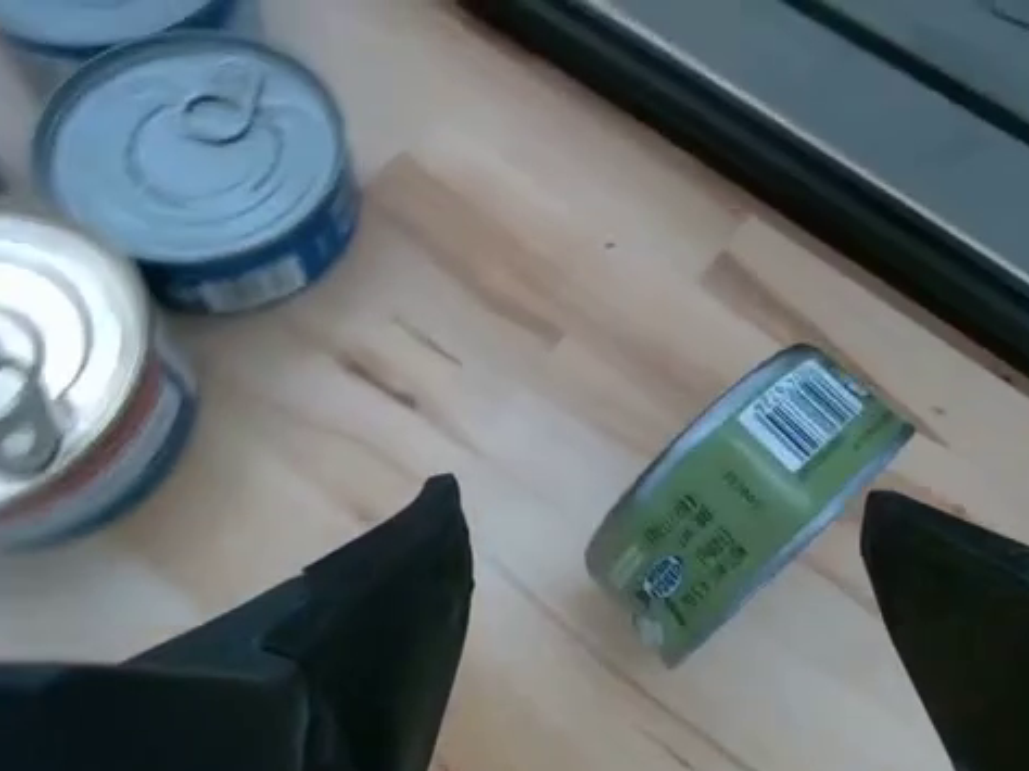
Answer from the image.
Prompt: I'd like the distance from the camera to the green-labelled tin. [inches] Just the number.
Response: 5.7

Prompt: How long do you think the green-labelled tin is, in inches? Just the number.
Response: 2.8

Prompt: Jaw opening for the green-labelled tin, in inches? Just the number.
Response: 1.3

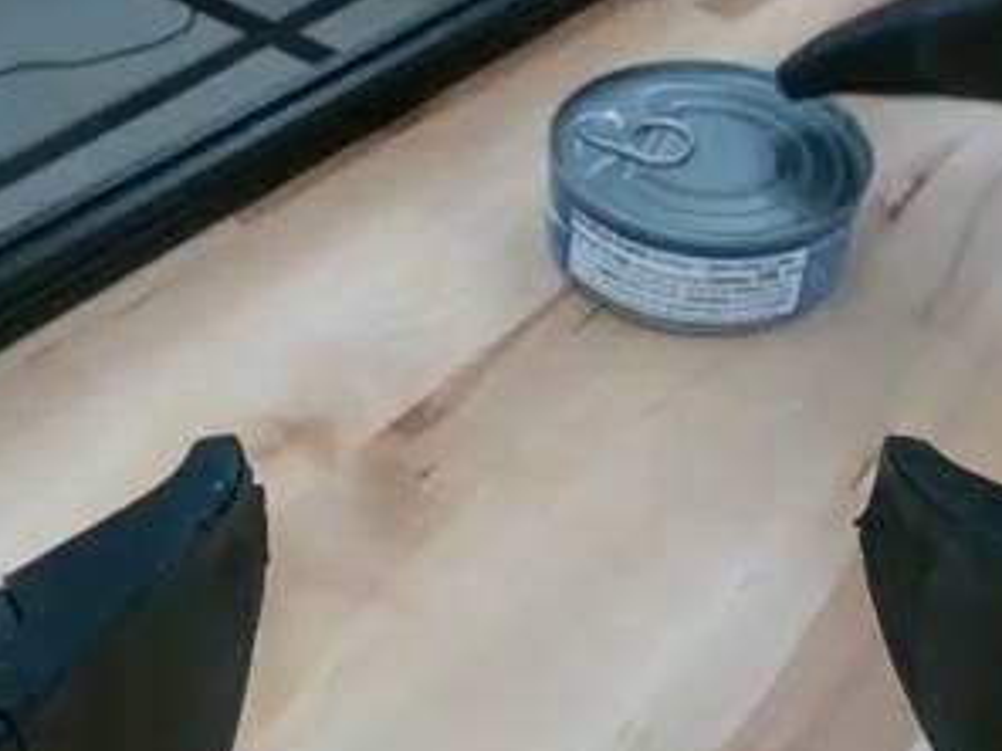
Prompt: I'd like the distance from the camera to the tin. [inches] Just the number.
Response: 11.4

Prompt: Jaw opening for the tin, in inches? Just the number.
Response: 3.2

